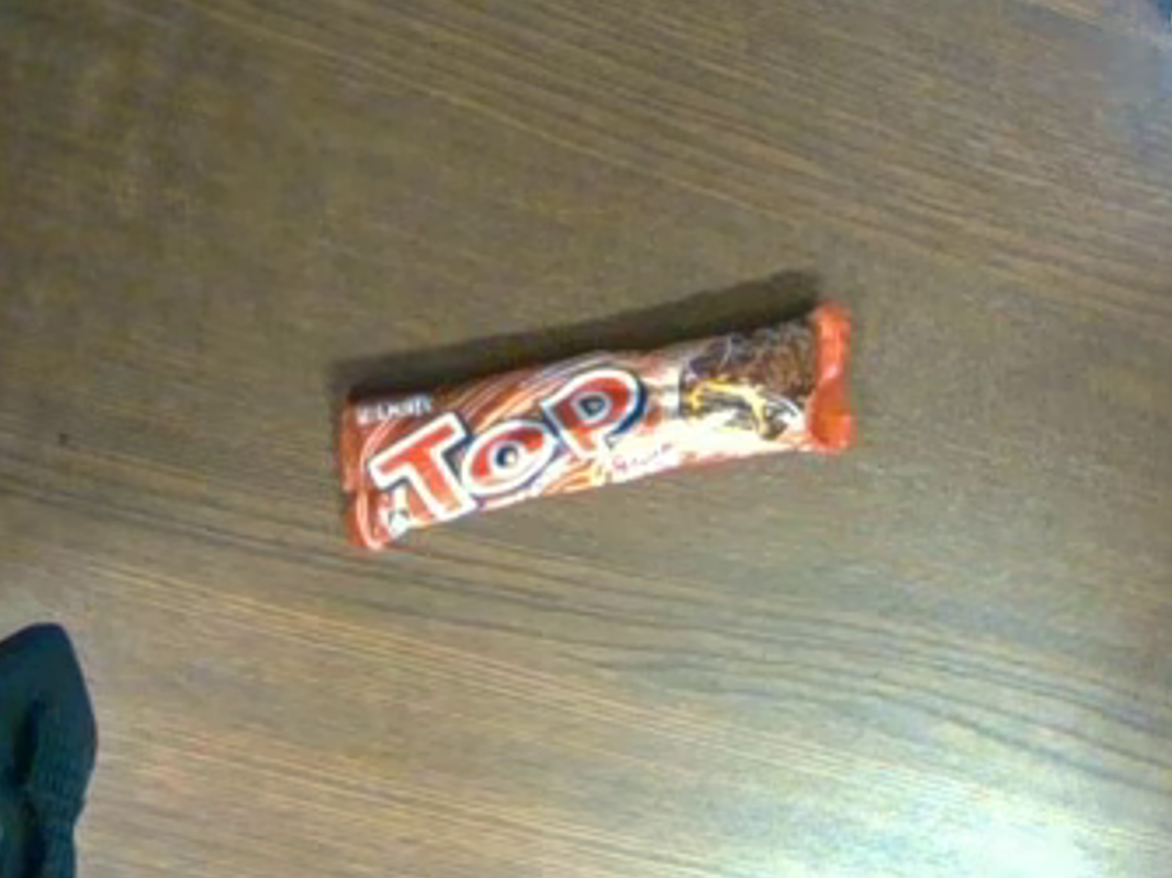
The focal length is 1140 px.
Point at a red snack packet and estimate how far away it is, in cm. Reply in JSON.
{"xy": [572, 425], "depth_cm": 38.2}
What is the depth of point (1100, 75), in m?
0.429
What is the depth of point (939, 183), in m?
0.419
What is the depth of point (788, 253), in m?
0.410
